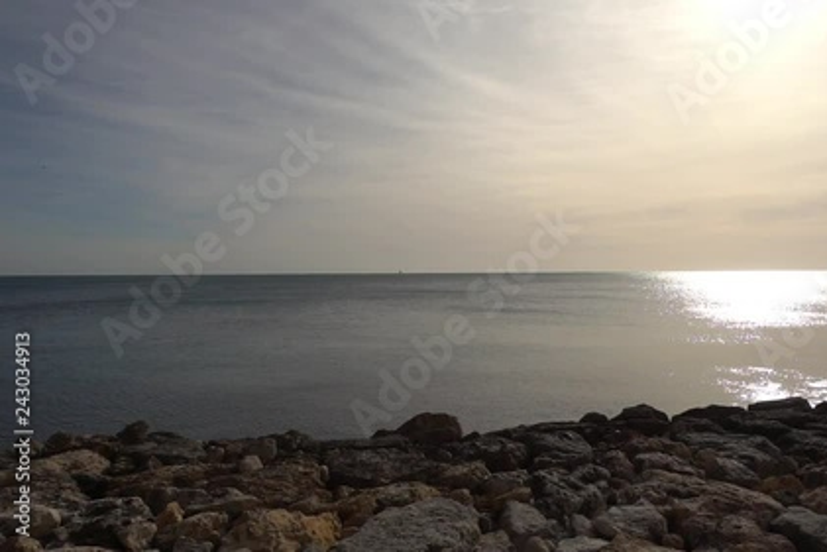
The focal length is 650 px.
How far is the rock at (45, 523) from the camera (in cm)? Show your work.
Edge pixels: (40, 505), (40, 538)
True size: about 28.0 cm
Apparent size = 538 - 505 = 33 px
Depth = focal length * true size / apparent size = 650 * 28.0 / 33 = 551.5 cm
